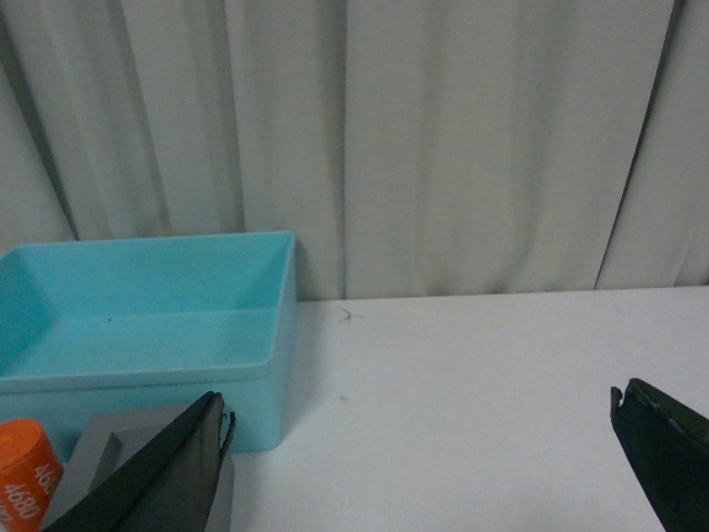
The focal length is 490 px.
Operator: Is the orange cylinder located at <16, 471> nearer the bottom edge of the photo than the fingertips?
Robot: Yes.
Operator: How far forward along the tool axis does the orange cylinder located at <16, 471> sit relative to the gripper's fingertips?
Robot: 13.5 cm.
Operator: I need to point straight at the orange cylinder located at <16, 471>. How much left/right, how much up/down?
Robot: Left by 23.4 cm, down by 19.1 cm.
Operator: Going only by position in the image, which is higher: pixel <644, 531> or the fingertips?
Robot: The fingertips.
